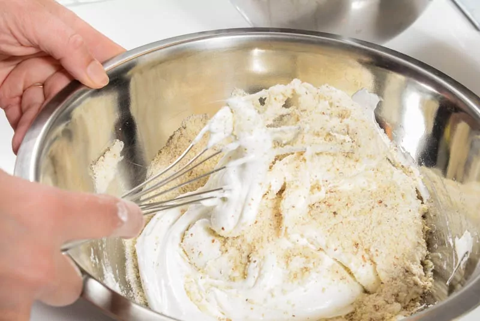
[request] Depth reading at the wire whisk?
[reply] 38.1 centimeters
